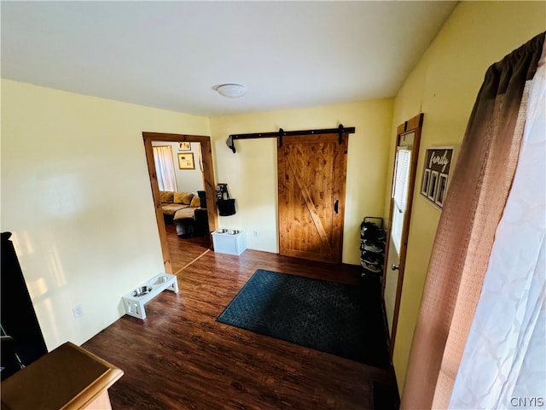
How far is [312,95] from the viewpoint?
251 cm

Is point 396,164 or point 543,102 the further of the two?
point 396,164

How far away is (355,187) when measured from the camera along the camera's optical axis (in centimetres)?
327

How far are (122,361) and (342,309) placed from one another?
7.39 ft

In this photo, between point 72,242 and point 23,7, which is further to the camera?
point 72,242

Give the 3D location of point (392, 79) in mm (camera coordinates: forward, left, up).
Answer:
(2057, -1101, 1156)

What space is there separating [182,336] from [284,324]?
106cm

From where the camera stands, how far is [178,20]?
1024 millimetres

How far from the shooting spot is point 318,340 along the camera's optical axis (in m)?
2.18

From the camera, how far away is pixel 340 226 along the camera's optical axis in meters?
3.46

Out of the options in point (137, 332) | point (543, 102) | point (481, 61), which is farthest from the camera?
point (137, 332)

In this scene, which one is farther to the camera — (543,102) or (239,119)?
(239,119)

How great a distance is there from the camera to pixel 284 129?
11.2 feet

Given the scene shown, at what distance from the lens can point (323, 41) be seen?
1.27 meters

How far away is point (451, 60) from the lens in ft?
3.50

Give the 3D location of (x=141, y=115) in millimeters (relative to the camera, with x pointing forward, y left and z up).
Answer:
(2668, 1581, 1070)

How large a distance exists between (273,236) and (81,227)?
2.65 metres

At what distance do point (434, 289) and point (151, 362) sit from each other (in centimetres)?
234

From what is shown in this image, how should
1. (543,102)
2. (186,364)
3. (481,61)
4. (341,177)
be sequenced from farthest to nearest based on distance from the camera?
1. (341,177)
2. (186,364)
3. (481,61)
4. (543,102)

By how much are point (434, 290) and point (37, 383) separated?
1179 mm

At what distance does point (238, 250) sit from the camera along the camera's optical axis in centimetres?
400

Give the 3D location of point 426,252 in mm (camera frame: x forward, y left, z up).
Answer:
(1258, -866, -268)

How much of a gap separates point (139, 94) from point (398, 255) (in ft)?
9.41
